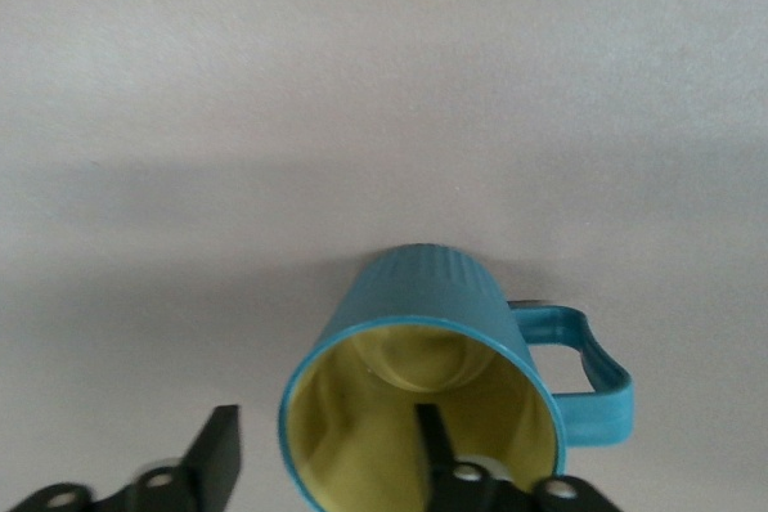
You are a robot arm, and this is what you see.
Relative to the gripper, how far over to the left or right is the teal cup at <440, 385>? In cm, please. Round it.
right: 5 cm

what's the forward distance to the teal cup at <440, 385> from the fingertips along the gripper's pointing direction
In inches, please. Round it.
2 in

